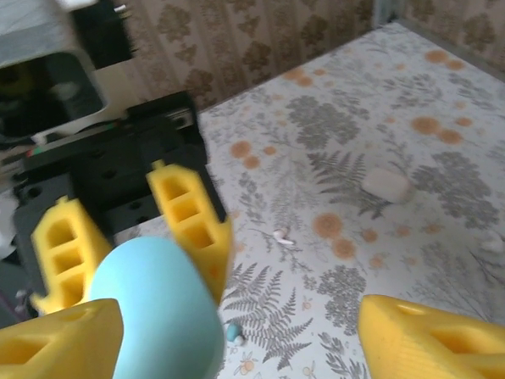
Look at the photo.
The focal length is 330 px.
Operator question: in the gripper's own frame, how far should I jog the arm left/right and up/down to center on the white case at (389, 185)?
Right: 0.215 m; down: 0.122 m.
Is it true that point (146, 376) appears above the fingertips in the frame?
No.
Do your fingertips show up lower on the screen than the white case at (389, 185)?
Yes.
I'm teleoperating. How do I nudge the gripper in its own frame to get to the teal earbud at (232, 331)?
Left: 0.004 m; down: 0.262 m; forward: 0.224 m.
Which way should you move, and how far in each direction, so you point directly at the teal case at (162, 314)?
Left: 0.025 m; down: 0.011 m.
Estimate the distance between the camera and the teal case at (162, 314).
0.107 m.
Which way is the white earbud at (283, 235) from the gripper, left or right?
Right.
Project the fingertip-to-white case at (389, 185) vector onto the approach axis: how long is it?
0.347 m.
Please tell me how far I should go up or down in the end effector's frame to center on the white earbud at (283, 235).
Down: 0.191 m.
